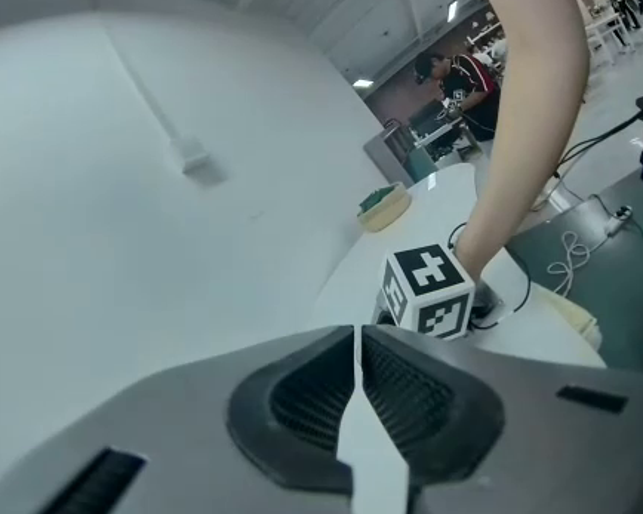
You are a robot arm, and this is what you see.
> Report the point-to-point distance between the surface at (x=279, y=62) and the surface at (x=340, y=77). No need to be exact. Say it as you would aloud.
ninety-eight centimetres
> How much further from the lens than the surface at (x=202, y=236) is the surface at (x=359, y=174)? No need to be exact. Say it as you would aloud.
sixty-eight centimetres
> Determine whether the surface at (x=279, y=62) is positioned at a distance of less than 70 centimetres from the camera. (Y/N)
N
> Say the depth of the surface at (x=340, y=77). No need to be exact. Say it as you would aloud.
one hundred seventy-five centimetres
> How far from the camera would you say the surface at (x=347, y=141) is? No need to be exact. Say it as you would aloud.
one hundred twenty-nine centimetres
> What's the range from the camera to the surface at (x=342, y=270)? No need to be exact. Say it as you would aloud.
seventy-six centimetres
> How far off is the surface at (x=268, y=110) from whoever took this picture? No need to be exact. Say it as you would aloud.
eighty-eight centimetres
